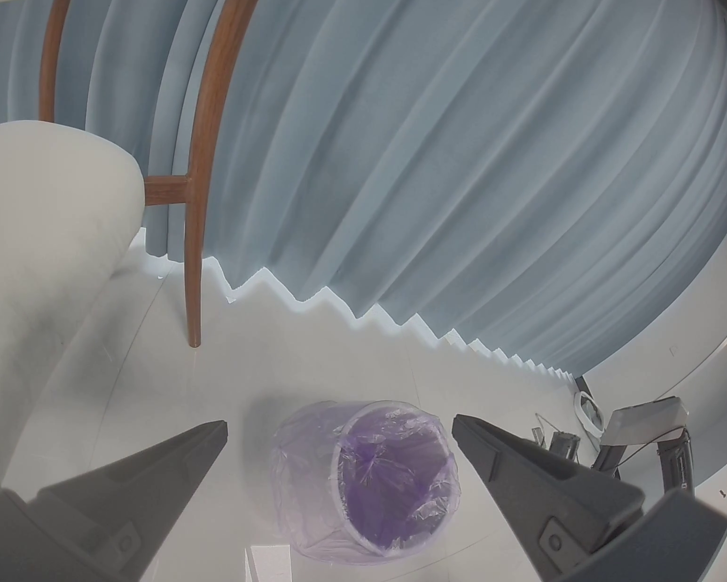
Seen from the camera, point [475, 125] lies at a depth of 442 mm.
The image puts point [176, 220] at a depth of 452 mm.
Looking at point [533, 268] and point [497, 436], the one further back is point [533, 268].
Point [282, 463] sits 288 mm from the camera.
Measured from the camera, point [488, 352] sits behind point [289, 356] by 597 mm.
